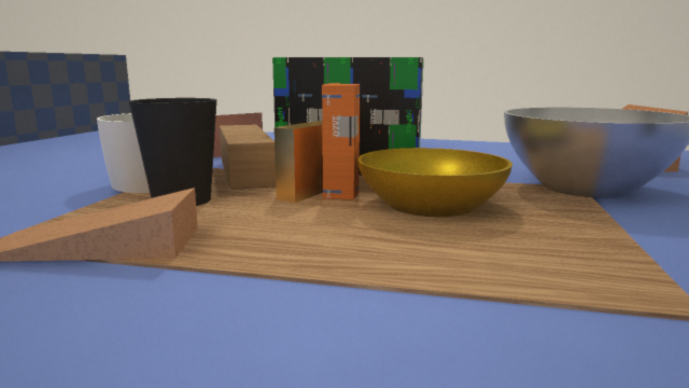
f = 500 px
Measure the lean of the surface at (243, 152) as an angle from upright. 0 deg.
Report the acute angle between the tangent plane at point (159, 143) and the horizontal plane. 83 deg.
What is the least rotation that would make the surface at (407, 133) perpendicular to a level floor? 0 deg.
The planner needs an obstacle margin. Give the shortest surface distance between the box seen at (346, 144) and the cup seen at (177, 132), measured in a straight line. 4 inches.
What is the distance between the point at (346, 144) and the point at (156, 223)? 8 inches.
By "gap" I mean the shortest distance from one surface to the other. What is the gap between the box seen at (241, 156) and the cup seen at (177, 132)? 1 inch.
